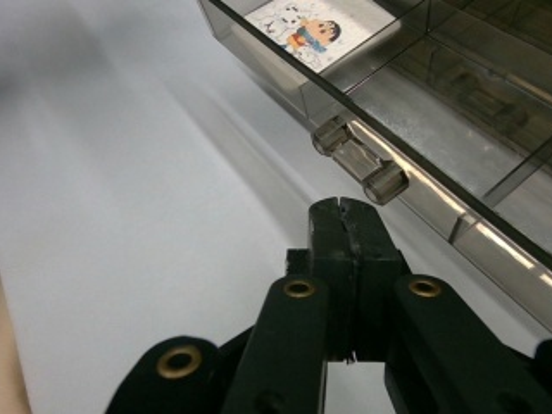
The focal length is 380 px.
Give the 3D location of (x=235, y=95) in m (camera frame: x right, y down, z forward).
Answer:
(-0.022, -0.062, 0.212)

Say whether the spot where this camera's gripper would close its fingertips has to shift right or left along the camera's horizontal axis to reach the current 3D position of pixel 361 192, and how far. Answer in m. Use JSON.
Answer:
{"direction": "right", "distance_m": 0.020}

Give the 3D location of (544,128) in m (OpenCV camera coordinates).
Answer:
(0.105, -0.031, 0.138)

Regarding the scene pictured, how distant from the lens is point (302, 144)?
184 millimetres

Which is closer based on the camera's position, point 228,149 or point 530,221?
point 530,221

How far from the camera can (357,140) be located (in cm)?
11.7

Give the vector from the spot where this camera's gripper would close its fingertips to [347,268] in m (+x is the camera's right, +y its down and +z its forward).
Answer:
(-0.005, 0.005, -0.044)

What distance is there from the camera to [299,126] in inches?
7.49

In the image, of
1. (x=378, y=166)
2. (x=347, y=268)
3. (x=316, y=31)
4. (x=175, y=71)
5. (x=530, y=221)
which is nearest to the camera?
(x=347, y=268)

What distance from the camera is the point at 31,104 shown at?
0.24m

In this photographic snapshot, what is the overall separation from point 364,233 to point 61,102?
0.23m

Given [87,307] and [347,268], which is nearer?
[347,268]

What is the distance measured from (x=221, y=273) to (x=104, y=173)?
3.52 inches

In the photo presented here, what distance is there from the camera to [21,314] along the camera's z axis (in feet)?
0.54

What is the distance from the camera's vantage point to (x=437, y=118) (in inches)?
6.94

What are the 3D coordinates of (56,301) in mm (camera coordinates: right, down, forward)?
(-91, 39, 164)

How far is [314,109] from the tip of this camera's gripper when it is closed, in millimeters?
48

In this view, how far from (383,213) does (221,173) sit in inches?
3.11

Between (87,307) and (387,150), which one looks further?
(87,307)

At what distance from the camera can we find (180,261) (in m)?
0.16

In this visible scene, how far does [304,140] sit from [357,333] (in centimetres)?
12.8

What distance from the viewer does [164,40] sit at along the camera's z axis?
253 millimetres

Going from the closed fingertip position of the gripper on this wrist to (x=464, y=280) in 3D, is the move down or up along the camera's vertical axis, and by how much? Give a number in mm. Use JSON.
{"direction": "down", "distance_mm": 21}

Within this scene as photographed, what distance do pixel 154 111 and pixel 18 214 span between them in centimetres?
8.5

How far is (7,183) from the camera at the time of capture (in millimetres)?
207

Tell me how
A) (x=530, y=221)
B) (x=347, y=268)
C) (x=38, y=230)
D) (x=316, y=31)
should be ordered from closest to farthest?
(x=347, y=268), (x=530, y=221), (x=316, y=31), (x=38, y=230)

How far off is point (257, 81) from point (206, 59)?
0.139 feet
